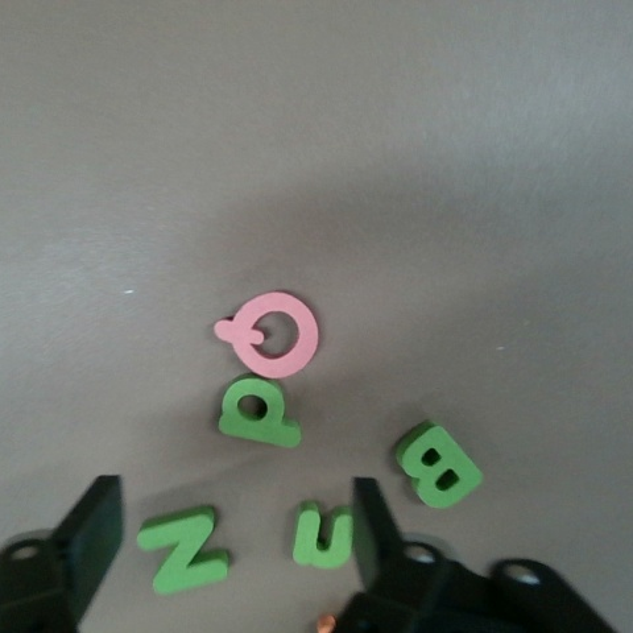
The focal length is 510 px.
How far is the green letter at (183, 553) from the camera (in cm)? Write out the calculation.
True span ≈ 3.2 cm
Edges: (173, 513), (192, 587)
Span in pixels = √((192 − 173)² + (587 − 513)²) = 76 px
Distance from the camera = focal length × true span / span in pixels = 510 × 3.2 / 76 = 21.5 cm
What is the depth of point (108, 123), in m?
0.19
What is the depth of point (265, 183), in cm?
19.4
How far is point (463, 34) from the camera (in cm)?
18.7
